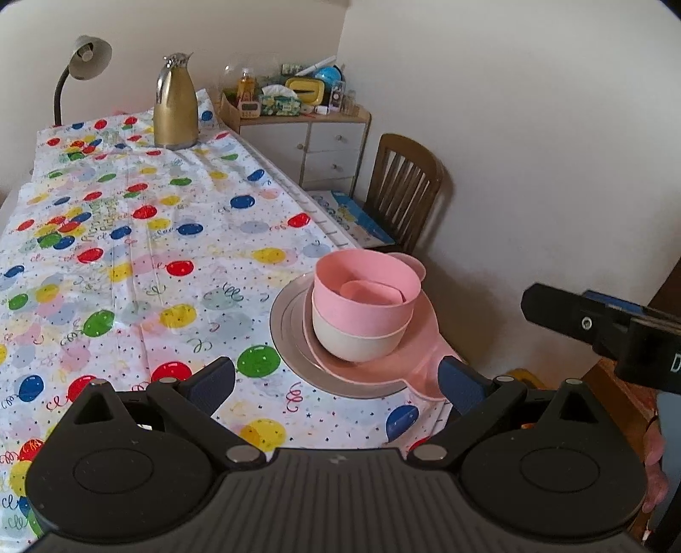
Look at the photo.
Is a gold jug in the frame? Yes.
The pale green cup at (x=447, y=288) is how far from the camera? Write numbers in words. No pale green cup in this image.
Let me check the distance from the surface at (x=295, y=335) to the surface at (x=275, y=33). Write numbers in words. One thousand three hundred fifty-six millimetres.
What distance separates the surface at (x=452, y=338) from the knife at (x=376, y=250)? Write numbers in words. Knife not visible.
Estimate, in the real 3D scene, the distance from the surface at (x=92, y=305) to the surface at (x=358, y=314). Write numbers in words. Three hundred sixty-nine millimetres.
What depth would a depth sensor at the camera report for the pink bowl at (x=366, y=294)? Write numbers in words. Three hundred sixty-eight millimetres.
